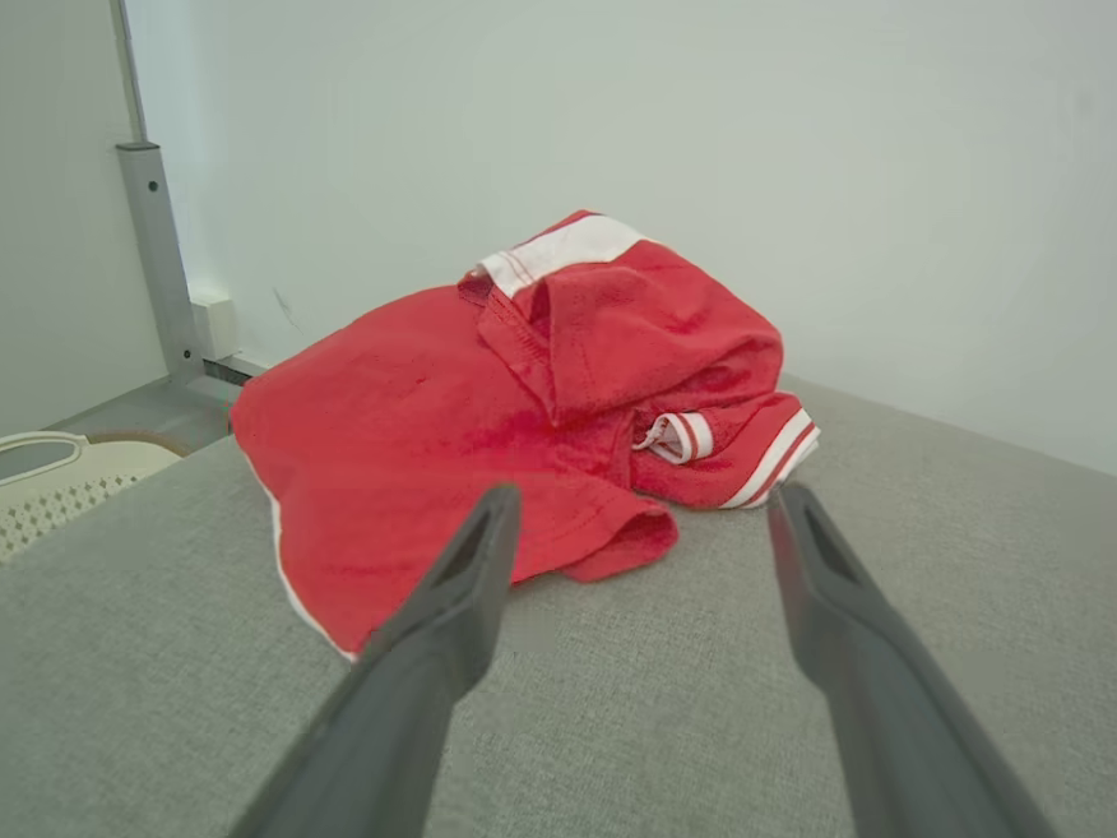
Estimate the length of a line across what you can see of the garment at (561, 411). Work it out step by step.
Actual size ~ 26.8 cm
Endpoints: (275, 547), (762, 317)
Size in the image = sqrt((762 - 275)**2 + (547 - 317)**2) = 539 px
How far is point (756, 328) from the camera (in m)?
0.345
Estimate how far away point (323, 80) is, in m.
0.710
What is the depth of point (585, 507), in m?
0.261
